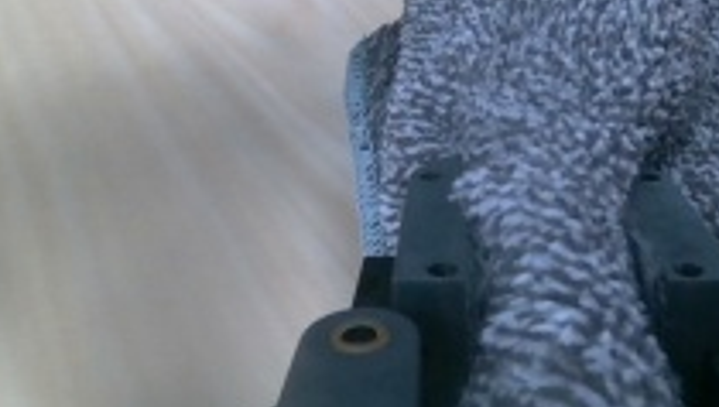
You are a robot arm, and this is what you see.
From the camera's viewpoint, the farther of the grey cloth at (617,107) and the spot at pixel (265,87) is the spot at pixel (265,87).
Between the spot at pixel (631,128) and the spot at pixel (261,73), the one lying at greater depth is the spot at pixel (261,73).
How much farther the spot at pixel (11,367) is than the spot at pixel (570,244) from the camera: 14.1cm.
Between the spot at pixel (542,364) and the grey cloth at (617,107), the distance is 3.6cm.
